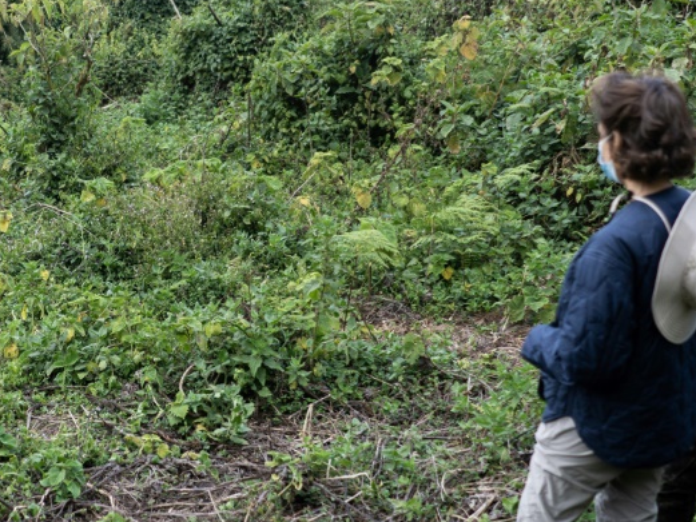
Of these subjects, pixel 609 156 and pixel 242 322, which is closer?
pixel 609 156

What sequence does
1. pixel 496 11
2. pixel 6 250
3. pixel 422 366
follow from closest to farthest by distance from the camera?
1. pixel 422 366
2. pixel 6 250
3. pixel 496 11

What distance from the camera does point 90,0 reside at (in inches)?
315

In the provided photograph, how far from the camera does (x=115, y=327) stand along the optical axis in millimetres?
4395

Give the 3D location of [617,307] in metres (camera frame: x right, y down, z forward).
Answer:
(0.65, 0.11, 2.22)

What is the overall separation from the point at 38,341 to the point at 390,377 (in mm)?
1894

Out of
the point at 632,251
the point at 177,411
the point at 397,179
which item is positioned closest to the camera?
the point at 632,251

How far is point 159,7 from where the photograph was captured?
54.2 feet

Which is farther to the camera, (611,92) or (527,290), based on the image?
(527,290)

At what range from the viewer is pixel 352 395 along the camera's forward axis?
436cm

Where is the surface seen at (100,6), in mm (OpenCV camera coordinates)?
(-2581, -2677, 8628)

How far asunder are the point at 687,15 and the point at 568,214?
348 centimetres

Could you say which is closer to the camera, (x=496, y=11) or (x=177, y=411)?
(x=177, y=411)

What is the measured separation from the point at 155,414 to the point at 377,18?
5682mm

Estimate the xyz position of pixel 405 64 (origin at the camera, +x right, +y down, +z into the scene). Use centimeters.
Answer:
(56, -199, 876)

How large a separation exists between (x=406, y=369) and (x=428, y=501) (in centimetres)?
112

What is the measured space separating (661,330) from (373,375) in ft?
7.76

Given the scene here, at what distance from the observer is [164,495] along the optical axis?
3522 mm

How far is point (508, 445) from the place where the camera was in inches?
151

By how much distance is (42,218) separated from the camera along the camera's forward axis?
6.73 meters

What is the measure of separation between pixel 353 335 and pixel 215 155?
161 inches

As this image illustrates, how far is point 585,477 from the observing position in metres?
2.37

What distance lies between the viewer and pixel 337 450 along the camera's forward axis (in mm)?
3711
